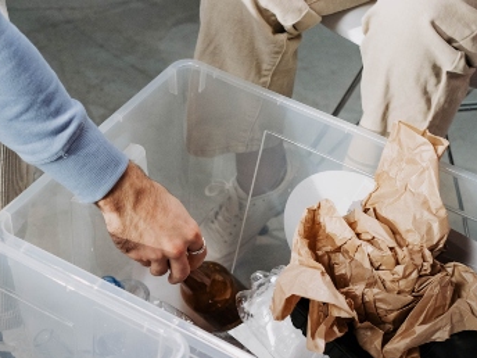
The depth of the spot at (x=225, y=36) is 2.42 m.
From the viewpoint of this photo, the spot at (x=354, y=351) is 2.05 m away.
Along the camera's viewing axis, the brown glass bottle near (x=212, y=296) is 2.30 m out.
